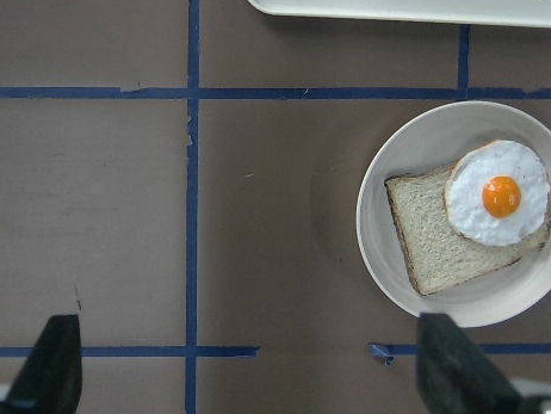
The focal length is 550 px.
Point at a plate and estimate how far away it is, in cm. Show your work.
Location: (432, 140)
Opposite edges: (468, 102), (468, 326)
Size in the image = 326 - 102 = 224 px
True size ~ 19.8 cm
Distance = focal length * true size / size in the image = 550 * 19.8 / 224 = 48.6 cm
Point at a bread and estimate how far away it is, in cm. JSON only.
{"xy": [443, 259], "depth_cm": 48.7}
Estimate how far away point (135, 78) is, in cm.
48.8
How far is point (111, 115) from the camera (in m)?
0.491
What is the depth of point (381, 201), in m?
0.490
